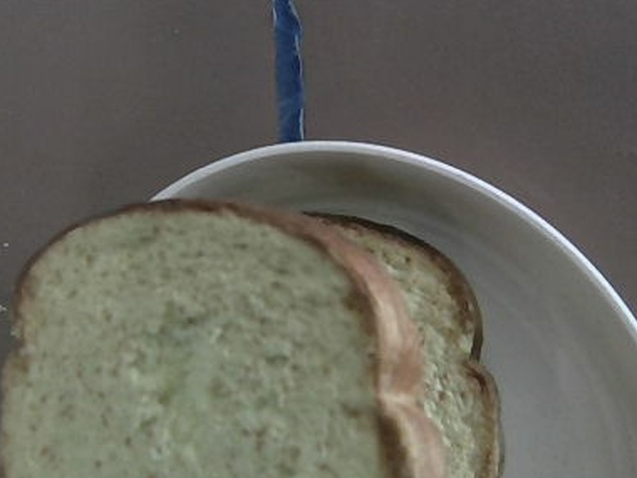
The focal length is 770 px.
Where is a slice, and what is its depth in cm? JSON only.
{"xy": [213, 364], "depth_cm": 16.0}
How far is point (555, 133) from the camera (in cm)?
23.3
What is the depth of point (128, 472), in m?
0.164
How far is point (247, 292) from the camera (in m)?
0.159
